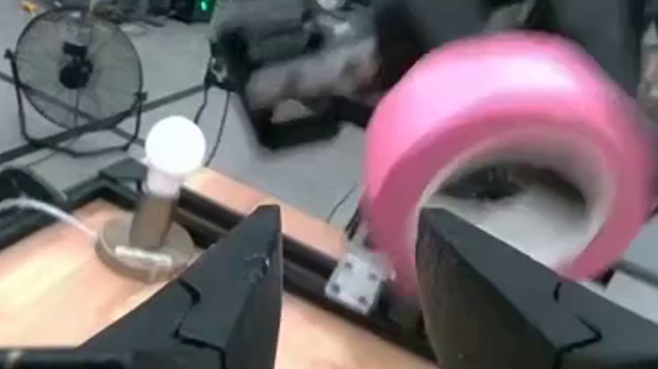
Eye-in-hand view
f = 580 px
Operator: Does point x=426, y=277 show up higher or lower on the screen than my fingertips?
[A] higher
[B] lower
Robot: [B] lower
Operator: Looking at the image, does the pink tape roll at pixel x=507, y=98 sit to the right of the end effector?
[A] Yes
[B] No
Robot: [A] Yes
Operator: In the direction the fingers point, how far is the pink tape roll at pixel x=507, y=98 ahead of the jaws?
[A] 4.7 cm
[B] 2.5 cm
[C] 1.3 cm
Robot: [C] 1.3 cm
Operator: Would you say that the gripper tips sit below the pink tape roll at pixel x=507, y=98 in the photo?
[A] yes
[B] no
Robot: [A] yes
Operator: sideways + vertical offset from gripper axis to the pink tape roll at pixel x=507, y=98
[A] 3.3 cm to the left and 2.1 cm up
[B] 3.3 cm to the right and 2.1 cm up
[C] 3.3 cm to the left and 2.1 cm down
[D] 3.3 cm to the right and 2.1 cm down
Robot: [B] 3.3 cm to the right and 2.1 cm up
